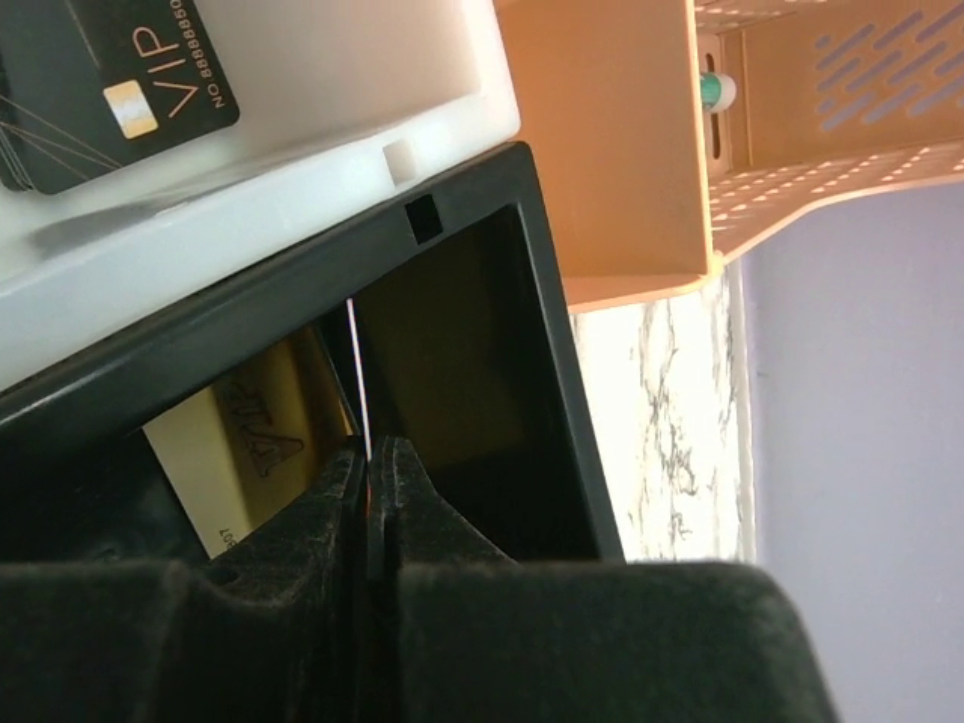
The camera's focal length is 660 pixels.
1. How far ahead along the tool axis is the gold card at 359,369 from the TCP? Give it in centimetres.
Close to 3.0 cm.
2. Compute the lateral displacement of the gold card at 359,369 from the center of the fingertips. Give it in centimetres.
0.5 cm to the left or so.
